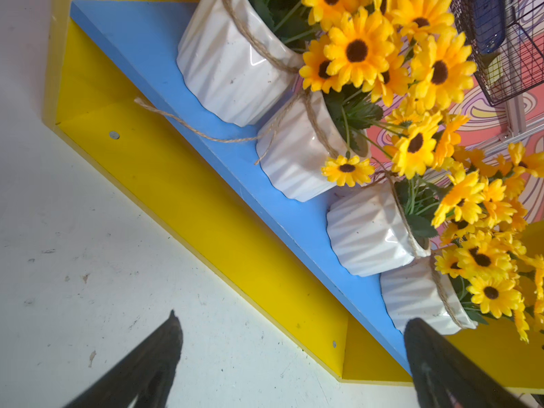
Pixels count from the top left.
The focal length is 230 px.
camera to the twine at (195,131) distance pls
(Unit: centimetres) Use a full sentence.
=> The range from the camera to the twine at (195,131) is 17.8 centimetres.
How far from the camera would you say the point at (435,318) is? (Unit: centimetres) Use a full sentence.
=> The distance between the lens and the point at (435,318) is 24.5 centimetres.
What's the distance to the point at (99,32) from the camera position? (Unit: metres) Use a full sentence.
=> The point at (99,32) is at a depth of 0.161 metres.
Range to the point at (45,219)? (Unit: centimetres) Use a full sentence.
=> The depth of the point at (45,219) is 22.2 centimetres.
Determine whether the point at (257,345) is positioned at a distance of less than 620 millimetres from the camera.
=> yes
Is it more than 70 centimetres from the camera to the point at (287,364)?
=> no
